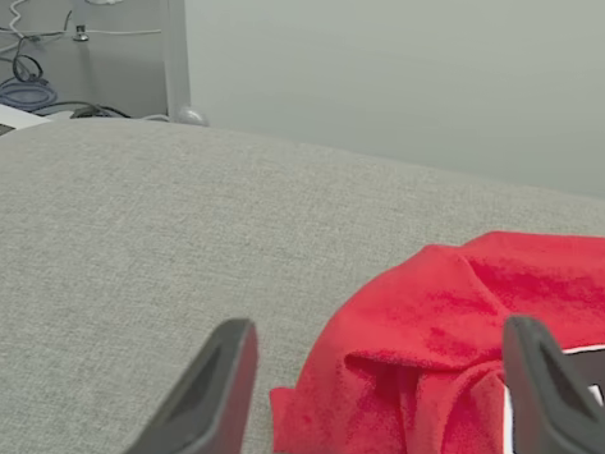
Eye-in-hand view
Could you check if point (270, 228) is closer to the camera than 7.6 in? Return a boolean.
false
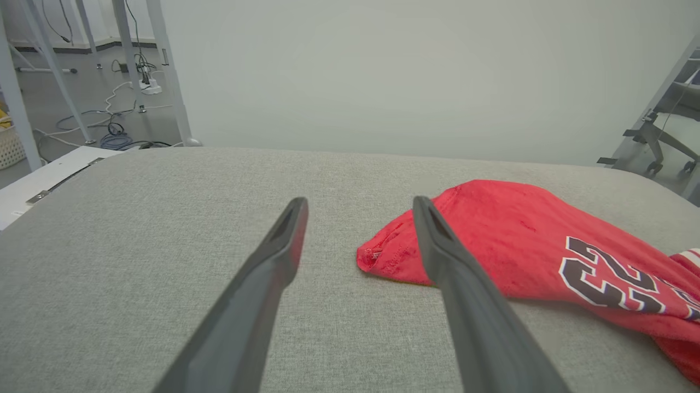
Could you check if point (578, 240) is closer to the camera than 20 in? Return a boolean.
true
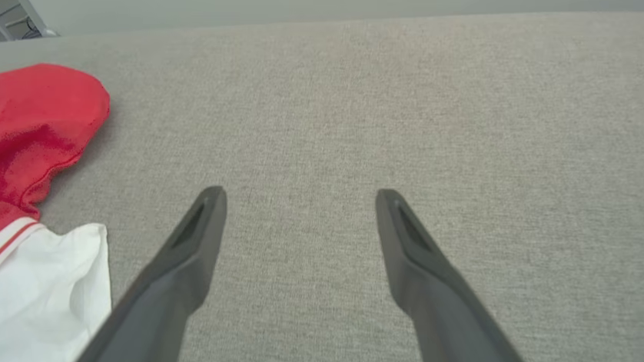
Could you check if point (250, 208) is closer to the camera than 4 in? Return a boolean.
false
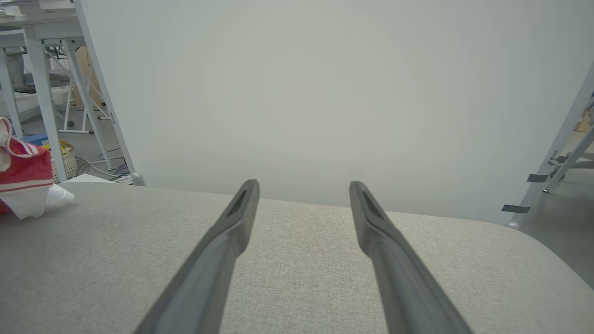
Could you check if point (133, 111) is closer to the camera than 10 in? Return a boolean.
false
